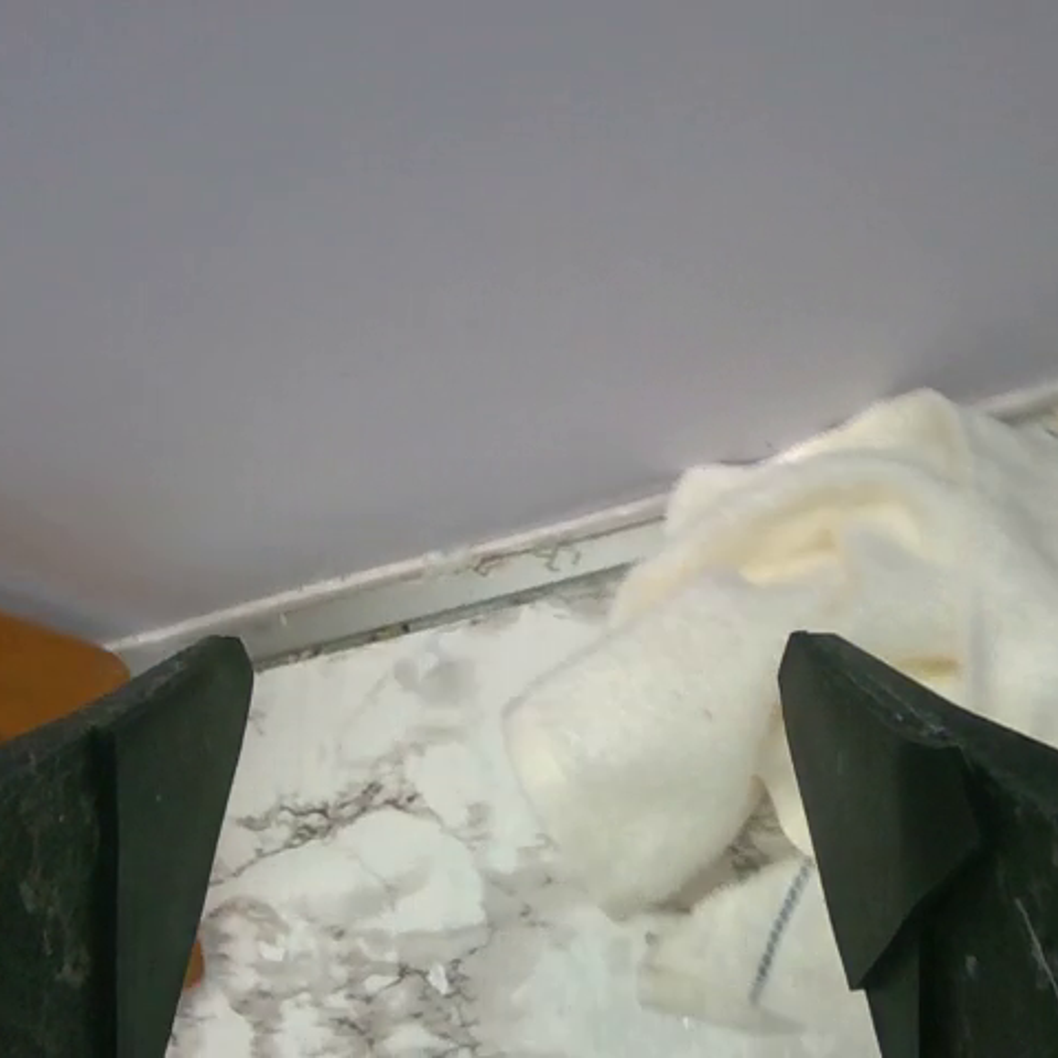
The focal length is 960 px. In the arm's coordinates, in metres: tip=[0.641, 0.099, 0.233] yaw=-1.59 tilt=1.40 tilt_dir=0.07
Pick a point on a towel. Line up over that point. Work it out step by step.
Towel: pixel (933, 538)
Going straight down, the gripper lands at: (833, 861)
Offset right in the picture ≈ 0.057 m
Offset up in the picture ≈ 0.070 m
Picture right, in the arm's axes = (cos(yaw), sin(yaw)) = (cos(-1.59), sin(-1.59)) = (-0.019, -1.000)
Picture up, in the arm's axes = (-sin(yaw), cos(yaw)) = (1.000, -0.019)
Move = offset right * picture right + offset up * picture up = 0.057 * (-0.019, -1.000) + 0.070 * (1.000, -0.019) = (0.069, -0.058) m
New position = tip + move = (0.641, 0.099) + (0.069, -0.058) = (0.710, 0.041) m
Distance to move = sqrt(0.069^2 + (-0.058)^2) = 0.090 m
Lined up already (within 0.02 m)? 0.090 >= 0.02, so no
